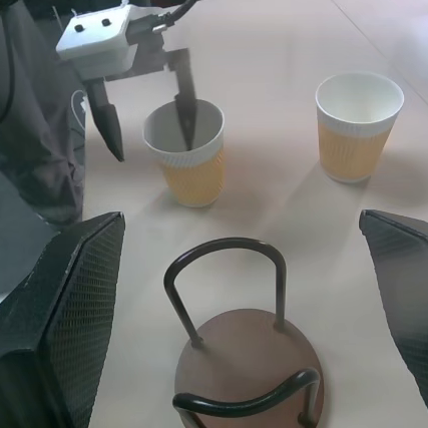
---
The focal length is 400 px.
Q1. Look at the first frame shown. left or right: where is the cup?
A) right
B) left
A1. A

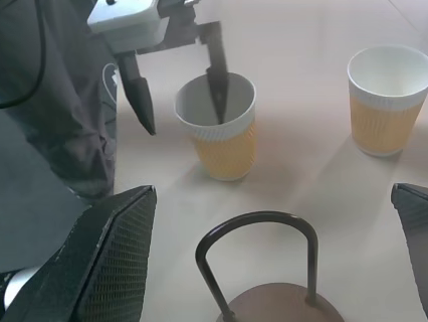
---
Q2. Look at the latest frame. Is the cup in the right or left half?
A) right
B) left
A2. A

